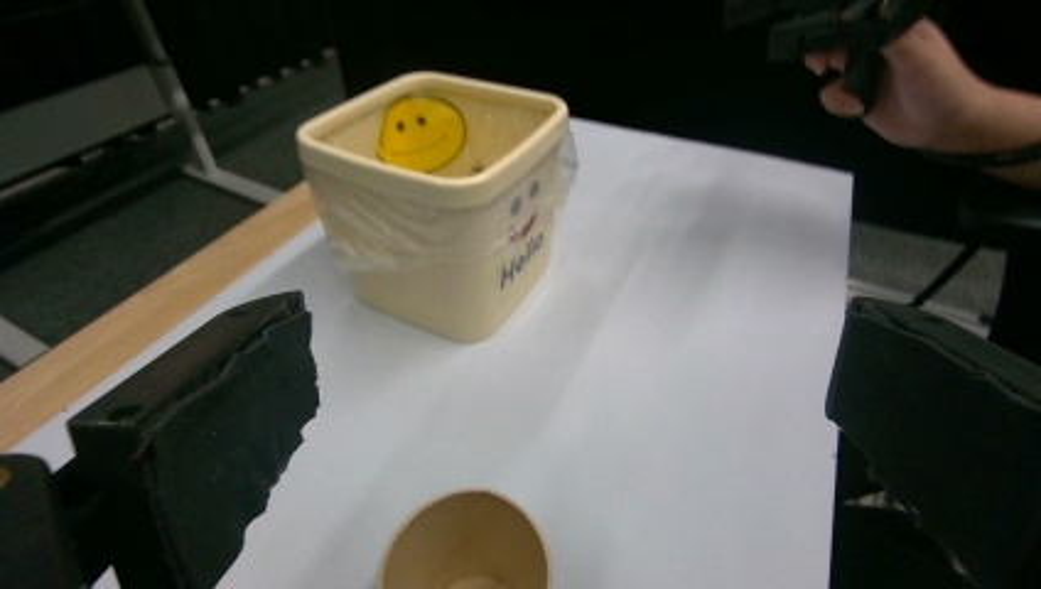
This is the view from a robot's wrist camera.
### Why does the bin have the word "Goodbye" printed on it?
It actually says "Hello".

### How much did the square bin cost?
Can't tell from the photo.

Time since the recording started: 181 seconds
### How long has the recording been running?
181 seconds.

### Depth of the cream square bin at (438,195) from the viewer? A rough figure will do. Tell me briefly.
Around 33 cm.

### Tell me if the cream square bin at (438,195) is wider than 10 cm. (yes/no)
yes

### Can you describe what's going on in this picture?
A cream square bin with a plastic liner and a tan cup are on a white-topped table between two dark gripper jaws, with a person's hand at the upper right.

